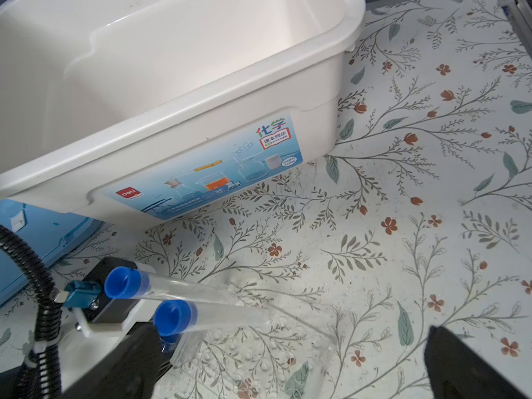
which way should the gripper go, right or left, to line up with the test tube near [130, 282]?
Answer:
left
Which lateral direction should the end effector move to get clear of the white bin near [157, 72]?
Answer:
right
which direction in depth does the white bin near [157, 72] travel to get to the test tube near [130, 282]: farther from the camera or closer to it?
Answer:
closer
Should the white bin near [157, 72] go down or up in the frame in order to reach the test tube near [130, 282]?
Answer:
down
